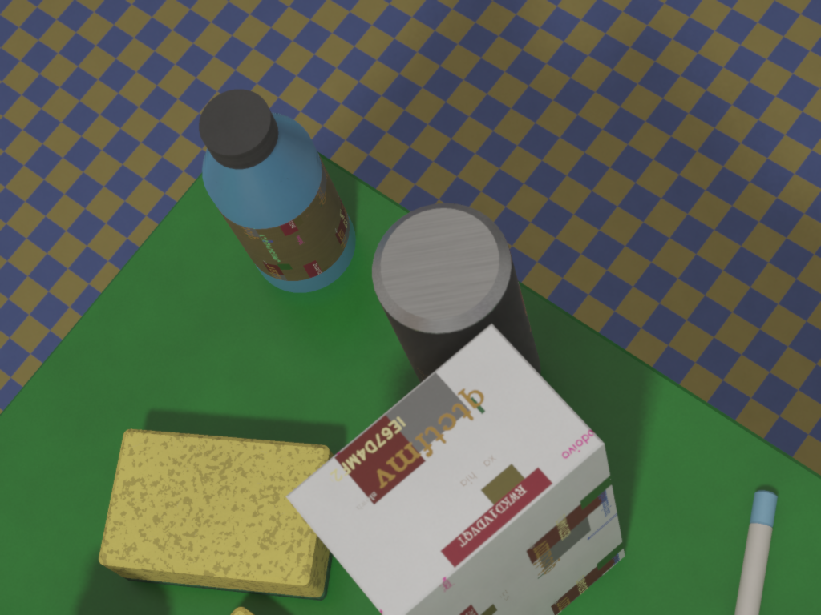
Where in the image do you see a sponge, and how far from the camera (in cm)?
(215, 515), 67.3 cm

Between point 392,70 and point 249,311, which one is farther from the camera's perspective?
point 392,70

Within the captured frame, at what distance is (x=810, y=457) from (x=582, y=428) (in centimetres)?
114.2

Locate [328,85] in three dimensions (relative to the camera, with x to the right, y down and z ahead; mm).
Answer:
(-96, -260, 1850)

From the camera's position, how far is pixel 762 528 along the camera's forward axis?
0.660 metres

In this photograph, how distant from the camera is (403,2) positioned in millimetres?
1874

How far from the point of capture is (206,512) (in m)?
0.674

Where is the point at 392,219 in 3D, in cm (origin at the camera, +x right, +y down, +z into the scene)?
(-0.9, -4.2, 75.1)

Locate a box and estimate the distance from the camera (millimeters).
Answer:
[470, 495], 516 millimeters

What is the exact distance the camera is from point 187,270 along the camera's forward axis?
2.490ft

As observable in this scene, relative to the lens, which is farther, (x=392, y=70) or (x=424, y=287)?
(x=392, y=70)

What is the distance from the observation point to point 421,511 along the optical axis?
51.7 centimetres

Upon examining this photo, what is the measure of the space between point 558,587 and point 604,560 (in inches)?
1.19

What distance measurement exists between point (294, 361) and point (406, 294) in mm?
156

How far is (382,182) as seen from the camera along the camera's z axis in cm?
179.3

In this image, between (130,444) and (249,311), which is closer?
(130,444)

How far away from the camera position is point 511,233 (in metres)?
1.744

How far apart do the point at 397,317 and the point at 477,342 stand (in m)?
0.062

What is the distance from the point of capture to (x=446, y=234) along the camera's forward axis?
59.5 cm
